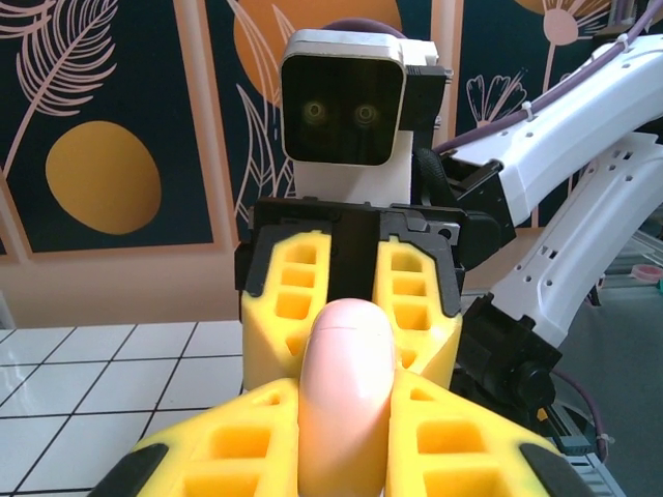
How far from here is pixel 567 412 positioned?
1.471 feet

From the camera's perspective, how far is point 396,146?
6.58 inches

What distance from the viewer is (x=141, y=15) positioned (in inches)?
22.03

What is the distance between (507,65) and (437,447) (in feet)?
2.105

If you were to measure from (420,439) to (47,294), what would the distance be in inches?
32.49

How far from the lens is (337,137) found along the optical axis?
0.486ft

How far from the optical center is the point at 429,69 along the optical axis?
0.472ft

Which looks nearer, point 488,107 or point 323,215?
point 323,215

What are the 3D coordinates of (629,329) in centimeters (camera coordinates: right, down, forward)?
(44.3, 11.7, 59.9)

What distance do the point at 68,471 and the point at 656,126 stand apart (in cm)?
64.0

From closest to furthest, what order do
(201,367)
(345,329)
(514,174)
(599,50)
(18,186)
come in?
(345,329) → (514,174) → (599,50) → (201,367) → (18,186)

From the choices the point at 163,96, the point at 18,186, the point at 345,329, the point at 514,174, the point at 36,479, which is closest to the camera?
the point at 345,329

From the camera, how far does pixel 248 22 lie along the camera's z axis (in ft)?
1.851

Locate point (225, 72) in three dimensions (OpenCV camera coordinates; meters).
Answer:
(-0.150, -0.257, 0.588)

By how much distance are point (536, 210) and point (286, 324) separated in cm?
65.1

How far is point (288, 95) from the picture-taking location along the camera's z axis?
138 mm

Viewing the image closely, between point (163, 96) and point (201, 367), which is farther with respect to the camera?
point (163, 96)

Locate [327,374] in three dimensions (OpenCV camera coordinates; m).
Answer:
(0.000, 0.024, 0.080)

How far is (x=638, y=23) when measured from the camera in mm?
316

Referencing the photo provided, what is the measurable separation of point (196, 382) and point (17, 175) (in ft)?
1.449

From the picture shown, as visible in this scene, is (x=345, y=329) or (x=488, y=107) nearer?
(x=345, y=329)

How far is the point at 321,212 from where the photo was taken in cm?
16.7

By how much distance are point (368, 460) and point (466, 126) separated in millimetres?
622
